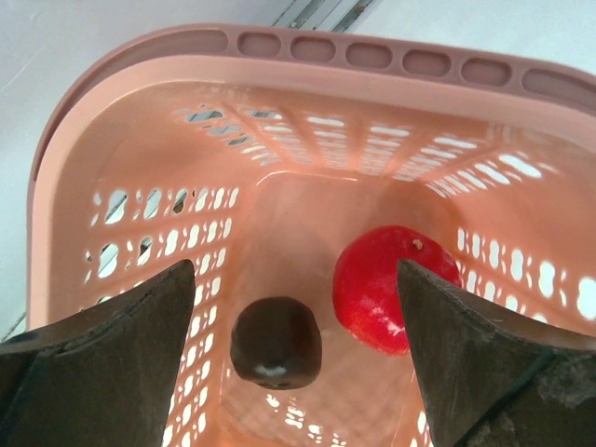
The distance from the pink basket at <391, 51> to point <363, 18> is 19.4 cm.
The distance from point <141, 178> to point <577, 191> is 15.2 cm.
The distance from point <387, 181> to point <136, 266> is 16.5 cm.
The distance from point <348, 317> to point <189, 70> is 16.4 cm.
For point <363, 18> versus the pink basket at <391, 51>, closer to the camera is the pink basket at <391, 51>.
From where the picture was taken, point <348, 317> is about 21.6 cm away.
